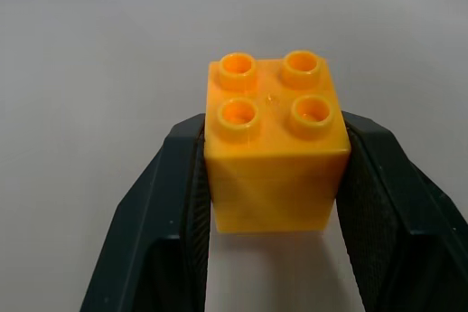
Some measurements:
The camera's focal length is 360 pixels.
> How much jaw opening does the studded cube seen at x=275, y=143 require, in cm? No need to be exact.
Around 3 centimetres
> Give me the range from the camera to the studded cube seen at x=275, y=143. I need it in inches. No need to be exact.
Around 3 inches
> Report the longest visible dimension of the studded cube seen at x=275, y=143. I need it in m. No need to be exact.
Around 0.05 metres
